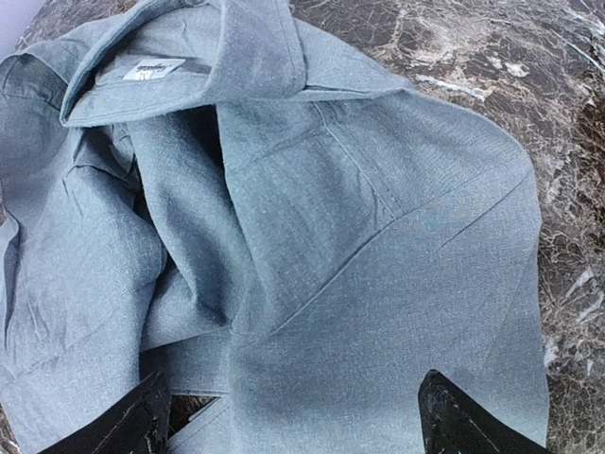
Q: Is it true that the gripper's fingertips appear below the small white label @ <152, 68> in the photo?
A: yes
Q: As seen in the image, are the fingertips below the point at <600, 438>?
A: no
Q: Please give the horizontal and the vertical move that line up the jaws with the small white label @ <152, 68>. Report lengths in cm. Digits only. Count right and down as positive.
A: (-8.0, -10.1)
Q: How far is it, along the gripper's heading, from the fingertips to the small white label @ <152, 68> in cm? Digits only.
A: 11.6
